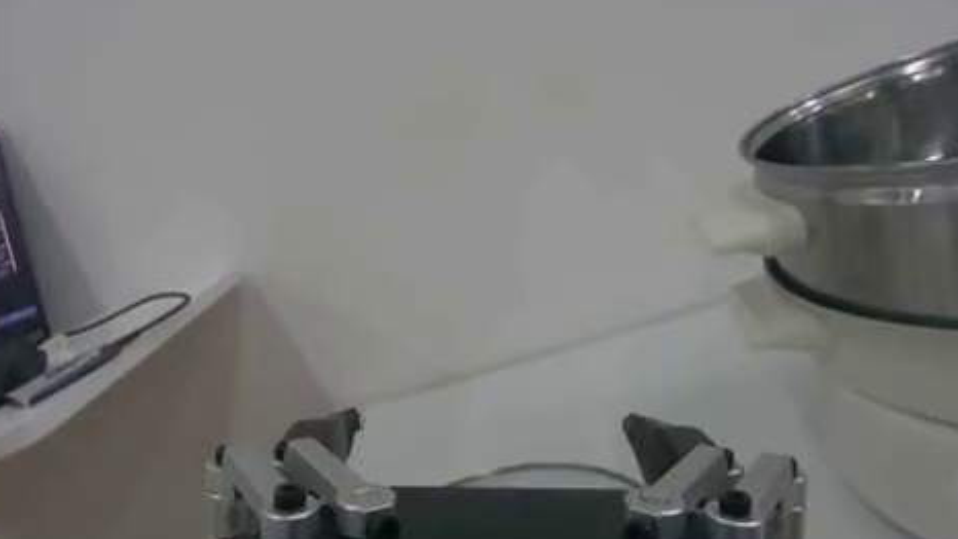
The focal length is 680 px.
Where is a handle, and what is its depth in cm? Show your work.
Location: (778, 324)
Opposite edges: (755, 349), (793, 298)
Span in pixels = √((793 - 755)² + (349 - 298)²) = 64 px
Actual span ≈ 3.6 cm
Depth = focal length · actual span / span in pixels = 680 · 3.6 / 64 = 38.2 cm
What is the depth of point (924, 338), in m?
0.293
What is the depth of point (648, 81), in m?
0.663
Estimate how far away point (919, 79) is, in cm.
45.4
